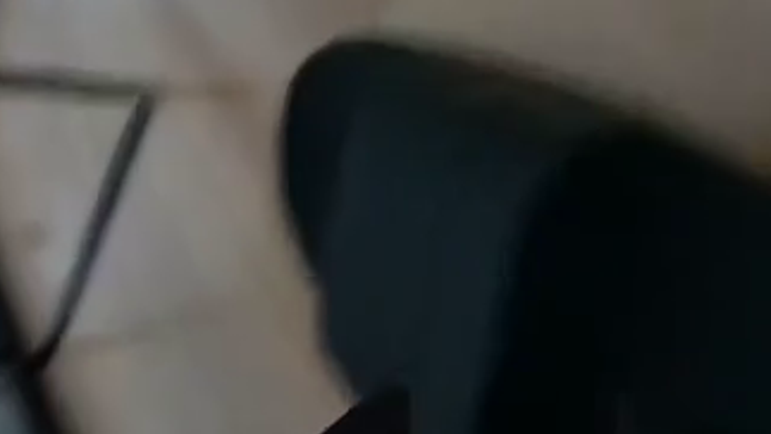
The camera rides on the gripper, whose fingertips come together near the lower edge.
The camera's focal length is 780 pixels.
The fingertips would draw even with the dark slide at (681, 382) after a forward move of 47 mm.
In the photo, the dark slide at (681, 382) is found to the right of the gripper.
